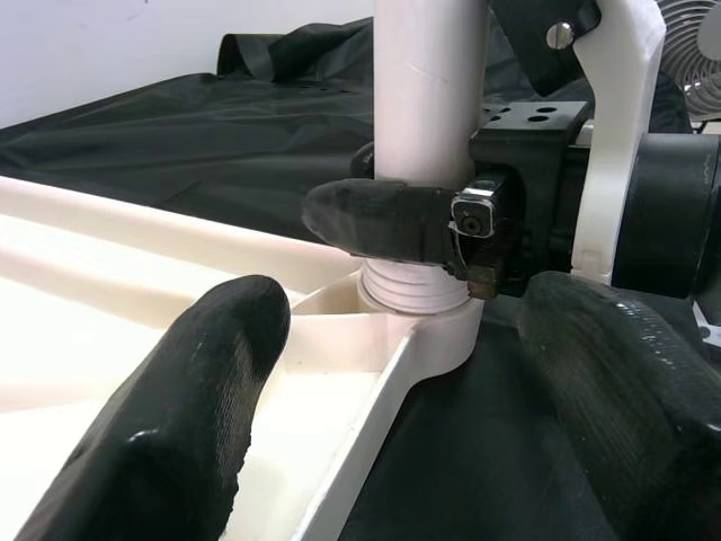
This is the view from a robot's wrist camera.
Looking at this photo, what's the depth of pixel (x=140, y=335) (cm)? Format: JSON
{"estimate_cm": 19.4}

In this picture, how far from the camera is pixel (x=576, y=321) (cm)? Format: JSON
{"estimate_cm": 7.8}

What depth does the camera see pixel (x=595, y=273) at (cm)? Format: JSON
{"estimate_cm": 11.9}

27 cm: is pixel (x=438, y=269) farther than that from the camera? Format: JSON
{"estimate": false}

